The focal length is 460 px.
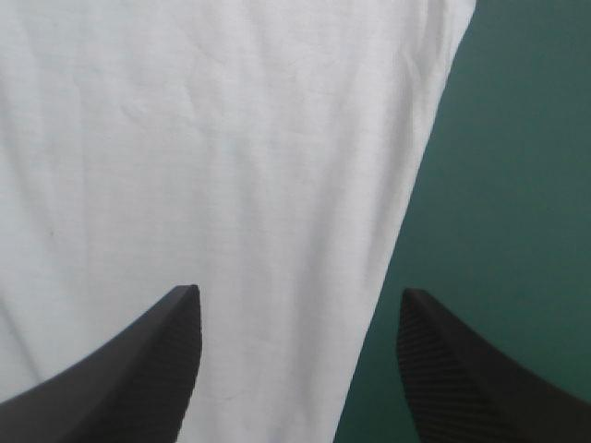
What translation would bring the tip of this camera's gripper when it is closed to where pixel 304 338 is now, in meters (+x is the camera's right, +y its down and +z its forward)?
(0.003, 0.032, 0.089)

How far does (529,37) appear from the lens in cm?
19.4

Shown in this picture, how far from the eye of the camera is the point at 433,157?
0.20 meters

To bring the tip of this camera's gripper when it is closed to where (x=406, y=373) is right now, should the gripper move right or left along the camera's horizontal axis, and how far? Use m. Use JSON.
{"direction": "right", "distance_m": 0.026}

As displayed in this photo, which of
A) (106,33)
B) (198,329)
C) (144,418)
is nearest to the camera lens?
(144,418)

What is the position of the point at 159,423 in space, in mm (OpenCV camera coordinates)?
(-27, 45, 92)

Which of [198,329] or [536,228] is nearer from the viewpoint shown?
[198,329]

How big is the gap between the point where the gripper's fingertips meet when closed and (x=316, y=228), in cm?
8.6

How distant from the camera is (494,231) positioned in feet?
0.68

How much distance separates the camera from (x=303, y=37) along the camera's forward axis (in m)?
0.20

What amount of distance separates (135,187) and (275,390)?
0.11 metres

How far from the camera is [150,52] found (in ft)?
0.64

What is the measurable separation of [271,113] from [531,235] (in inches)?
5.06

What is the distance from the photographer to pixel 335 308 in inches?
8.28

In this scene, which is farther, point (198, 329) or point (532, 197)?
point (532, 197)

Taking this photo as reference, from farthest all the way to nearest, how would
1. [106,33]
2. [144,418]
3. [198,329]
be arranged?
[106,33], [198,329], [144,418]

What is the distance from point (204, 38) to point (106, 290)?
12.1cm

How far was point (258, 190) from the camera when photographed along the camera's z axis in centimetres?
20.3

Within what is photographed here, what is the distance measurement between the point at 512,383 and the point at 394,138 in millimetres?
136

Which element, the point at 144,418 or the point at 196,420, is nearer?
the point at 144,418

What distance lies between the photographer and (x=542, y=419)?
0.07 meters

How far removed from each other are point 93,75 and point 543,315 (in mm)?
228

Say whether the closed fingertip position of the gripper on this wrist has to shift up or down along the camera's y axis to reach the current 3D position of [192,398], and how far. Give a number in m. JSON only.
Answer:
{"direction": "down", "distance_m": 0.061}

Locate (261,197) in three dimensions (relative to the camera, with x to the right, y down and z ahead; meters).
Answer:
(-0.015, -0.001, 0.204)

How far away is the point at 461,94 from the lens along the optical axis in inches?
7.79

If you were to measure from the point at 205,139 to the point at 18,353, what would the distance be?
134 mm

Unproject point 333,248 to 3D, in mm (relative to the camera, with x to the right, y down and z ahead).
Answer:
(18, 22, 207)
